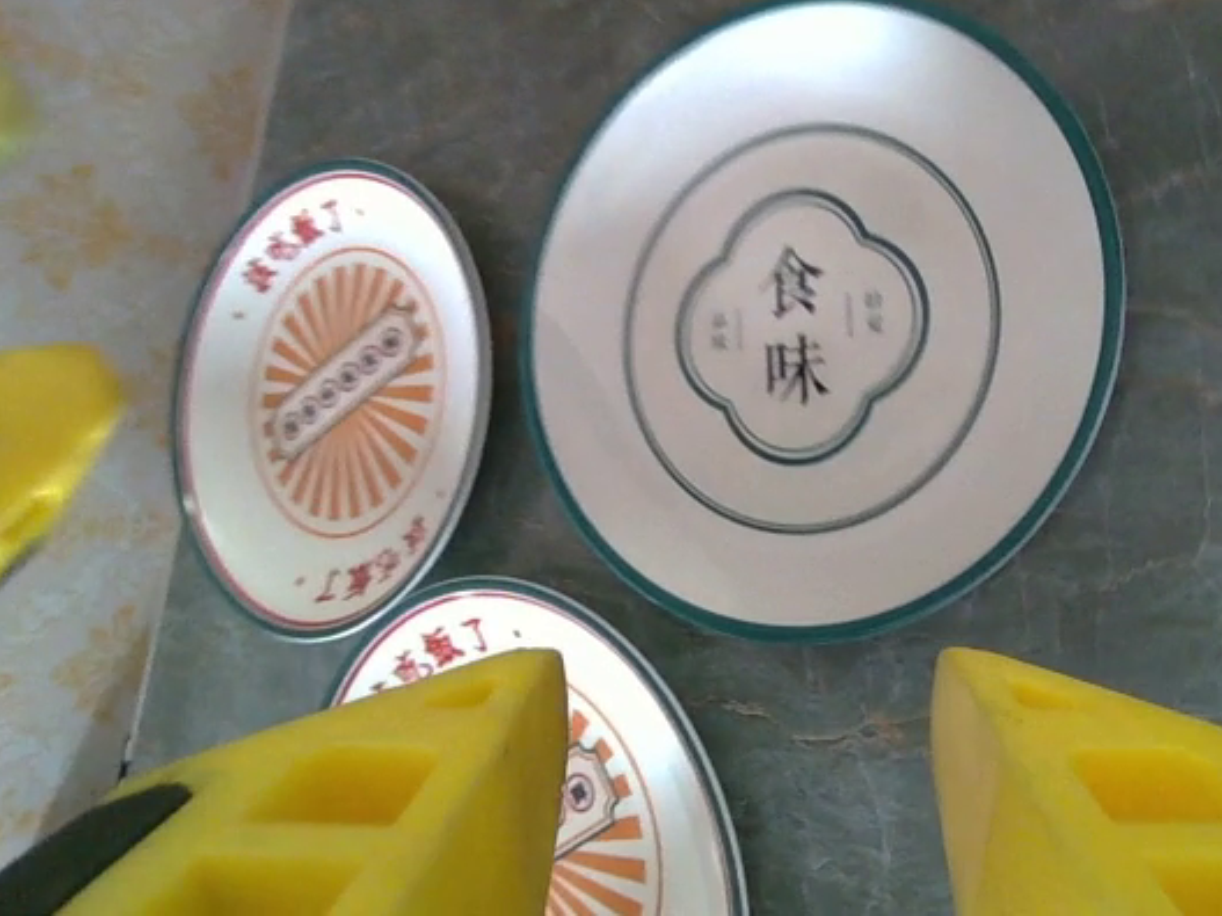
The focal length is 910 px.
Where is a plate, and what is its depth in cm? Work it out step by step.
Position in the image: (828, 300)
Endpoints: (747, 634), (905, 4)
Size in pixels = sqrt((905 - 747)^2 + (634 - 4)^2) = 650 px
True size ≈ 17.3 cm
Distance = focal length * true size / size in pixels = 910 * 17.3 / 650 = 24.2 cm
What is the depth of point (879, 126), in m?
0.253
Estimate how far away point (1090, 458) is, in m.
0.224
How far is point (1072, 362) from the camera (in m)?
0.214
